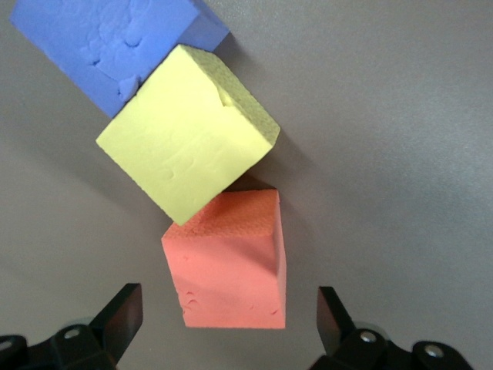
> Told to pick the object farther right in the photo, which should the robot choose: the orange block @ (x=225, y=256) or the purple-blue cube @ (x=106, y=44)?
the orange block
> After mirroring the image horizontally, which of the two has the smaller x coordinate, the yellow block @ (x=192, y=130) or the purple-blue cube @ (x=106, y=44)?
the yellow block
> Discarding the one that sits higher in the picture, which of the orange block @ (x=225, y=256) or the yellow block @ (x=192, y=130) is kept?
the orange block
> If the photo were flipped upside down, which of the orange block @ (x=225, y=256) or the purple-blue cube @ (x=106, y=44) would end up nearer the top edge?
the orange block
